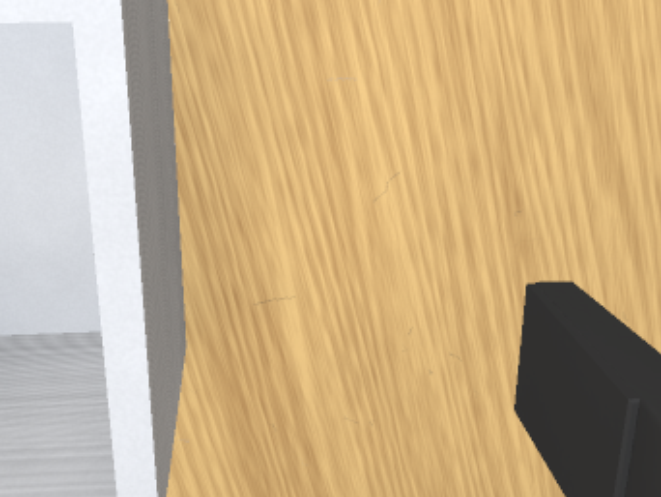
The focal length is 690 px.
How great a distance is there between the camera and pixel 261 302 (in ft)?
0.63

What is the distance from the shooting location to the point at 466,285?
0.646 feet

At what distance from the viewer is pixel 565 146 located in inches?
7.28

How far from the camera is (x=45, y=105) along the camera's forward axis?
16.0 cm

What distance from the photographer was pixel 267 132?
173mm

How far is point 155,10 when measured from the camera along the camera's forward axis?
5.26 inches

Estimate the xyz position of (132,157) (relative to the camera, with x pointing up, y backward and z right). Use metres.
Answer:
(0.014, -0.102, -0.030)

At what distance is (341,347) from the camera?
0.654 feet

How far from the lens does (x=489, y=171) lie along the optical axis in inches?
7.28

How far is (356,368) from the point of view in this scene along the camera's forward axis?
7.97 inches
